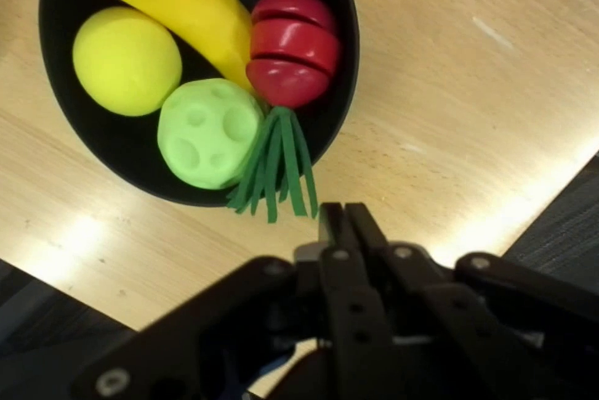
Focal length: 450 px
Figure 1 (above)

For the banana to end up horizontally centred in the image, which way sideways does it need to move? right
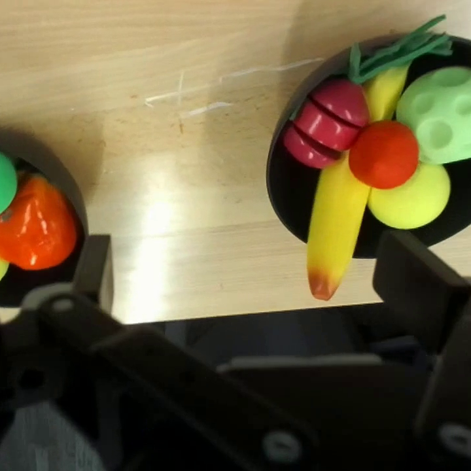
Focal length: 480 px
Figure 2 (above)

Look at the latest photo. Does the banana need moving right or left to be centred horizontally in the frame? left
